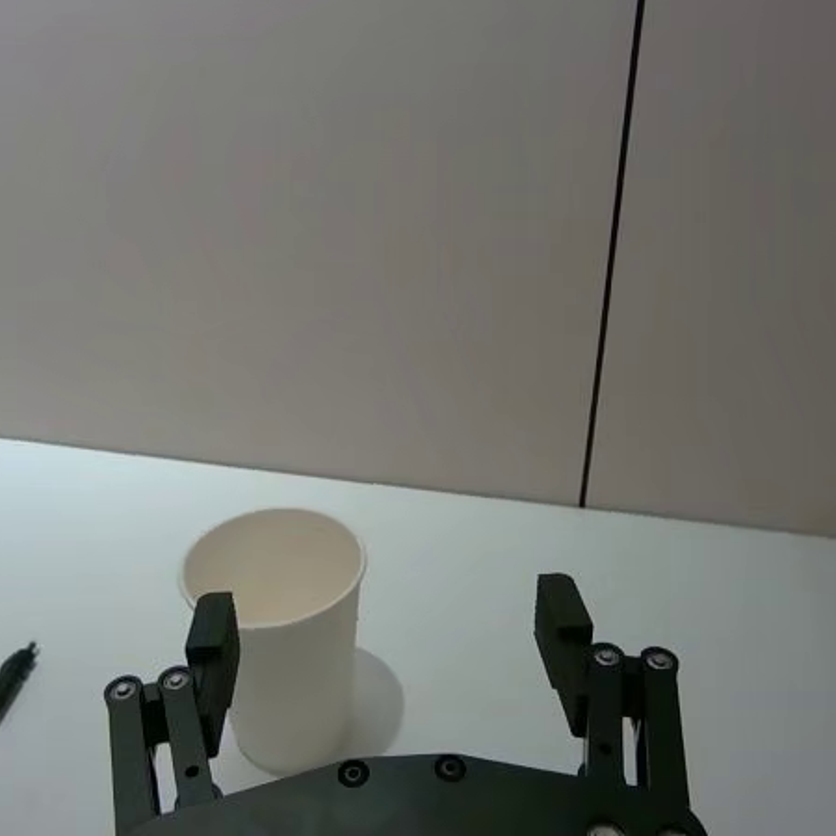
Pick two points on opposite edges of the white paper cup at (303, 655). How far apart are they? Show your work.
Real size ≈ 13.1 cm
Edge pixels: (252, 514), (337, 748)
Apparent size = √((337 − 252)² + (748 − 514)²) = 249 px
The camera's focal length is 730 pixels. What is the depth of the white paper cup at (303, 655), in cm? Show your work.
Depth = focal length × real size ÷ apparent size = 730 × 13.1 ÷ 249 = 38.4 cm
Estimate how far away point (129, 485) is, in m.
0.613
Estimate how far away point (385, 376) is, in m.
0.559
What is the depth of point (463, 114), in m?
0.455
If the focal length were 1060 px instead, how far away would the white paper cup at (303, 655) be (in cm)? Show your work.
Depth = focal length × real size ÷ apparent size = 1060 × 13.1 ÷ 249 = 55.8 cm
